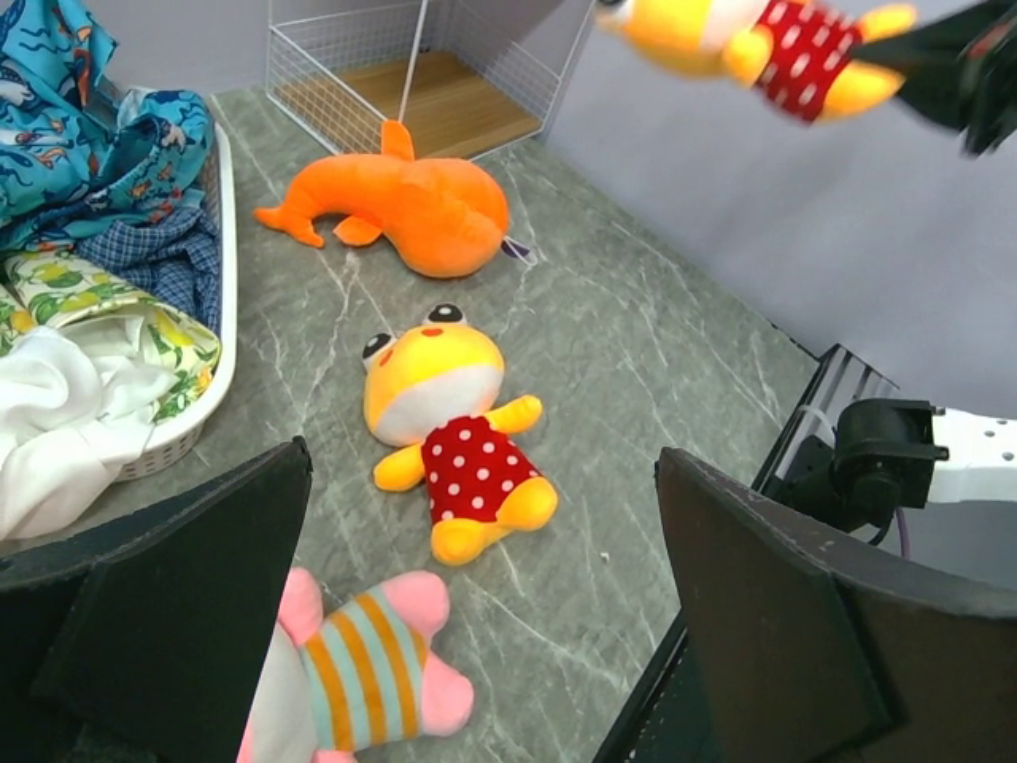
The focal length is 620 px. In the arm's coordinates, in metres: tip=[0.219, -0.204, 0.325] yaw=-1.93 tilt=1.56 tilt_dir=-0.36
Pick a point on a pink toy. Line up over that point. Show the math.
Pink toy: at (355, 679)
Where the gripper would land: (351, 693)
Gap right in the image ≈ 0.001 m
Gap up in the image ≈ 0.007 m
Image right, in the arm's axes = (cos(yaw), sin(yaw)) = (cos(-1.93), sin(-1.93)) = (-0.352, -0.936)
Image up, in the arm's axes = (-sin(yaw), cos(yaw)) = (0.936, -0.352)
Move = gap right × image right + gap up × image up = 0.001 × (-0.352, -0.936) + 0.007 × (0.936, -0.352) = (0.006, -0.003) m
Goal = tip + move = (0.219, -0.204) + (0.006, -0.003) = (0.225, -0.207) m
Distance to move = √(0.006² + (-0.003)²) = 0.007 m
Lined up before the move (within 0.02 m)? 0.007 < 0.02, so yes
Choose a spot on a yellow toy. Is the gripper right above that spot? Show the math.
Yellow toy: at (433, 382)
Where the gripper would land: (351, 693)
Gap right in the image ≈ 0.023 m
Gap up in the image ≈ 0.207 m
Image right, in the arm's axes = (cos(yaw), sin(yaw)) = (cos(-1.93), sin(-1.93)) = (-0.352, -0.936)
Image up, in the arm's axes = (-sin(yaw), cos(yaw)) = (0.936, -0.352)
Move = gap right × image right + gap up × image up = 0.023 × (-0.352, -0.936) + 0.207 × (0.936, -0.352) = (0.186, -0.094) m
Goal = tip + move = (0.219, -0.204) + (0.186, -0.094) = (0.405, -0.298) m
Distance to move = √(0.186² + (-0.094)²) = 0.208 m
Lined up (within 0.02 m)? 0.208 ≥ 0.02, so no
